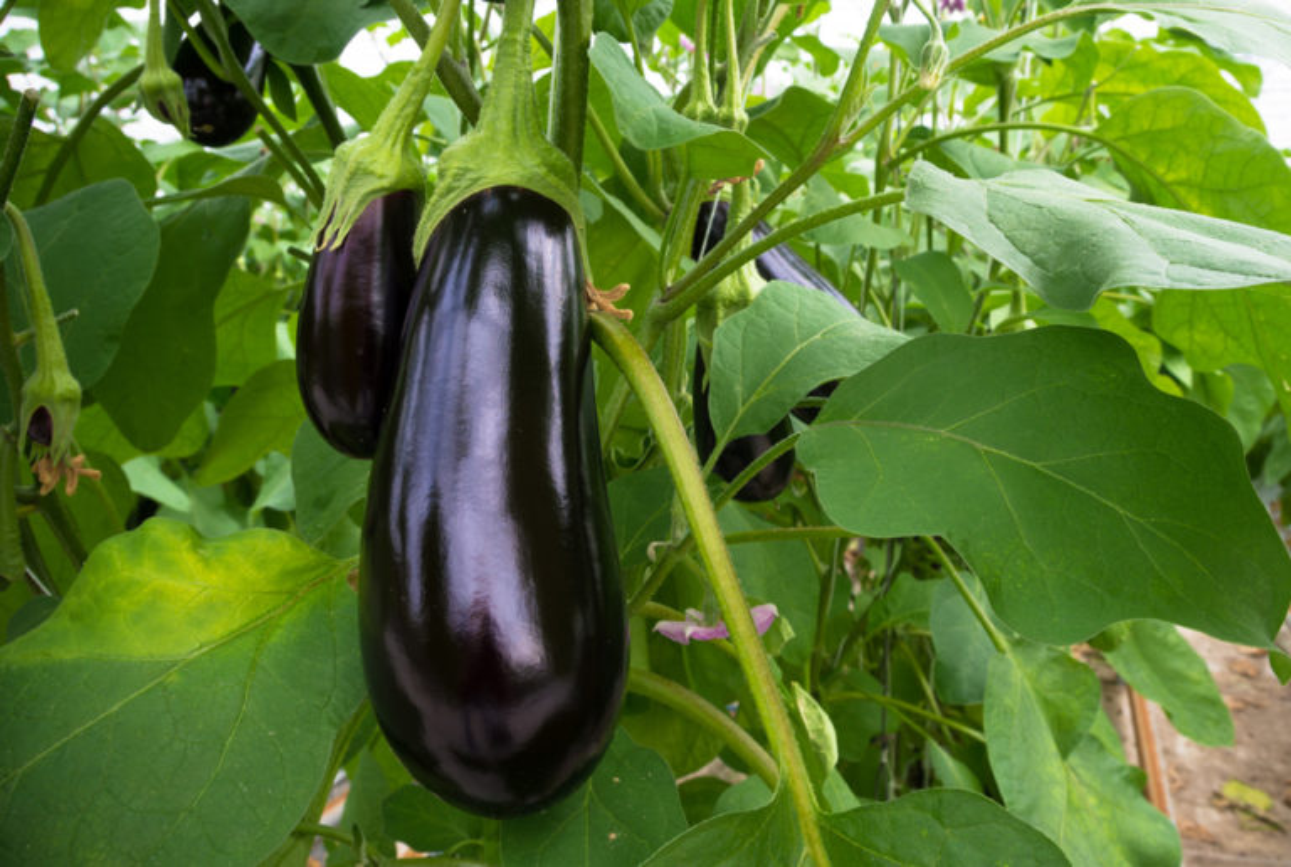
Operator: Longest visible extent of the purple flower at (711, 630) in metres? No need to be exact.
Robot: 0.05 meters
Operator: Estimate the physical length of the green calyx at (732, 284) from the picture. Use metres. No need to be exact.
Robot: 0.07 meters
